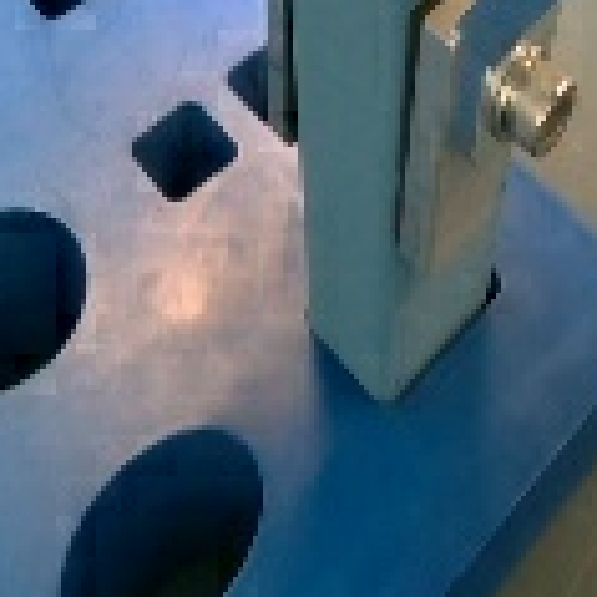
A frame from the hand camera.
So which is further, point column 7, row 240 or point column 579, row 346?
point column 7, row 240
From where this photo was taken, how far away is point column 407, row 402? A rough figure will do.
around 176 mm
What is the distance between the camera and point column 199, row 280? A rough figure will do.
around 194 mm
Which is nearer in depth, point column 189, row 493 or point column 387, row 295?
point column 387, row 295
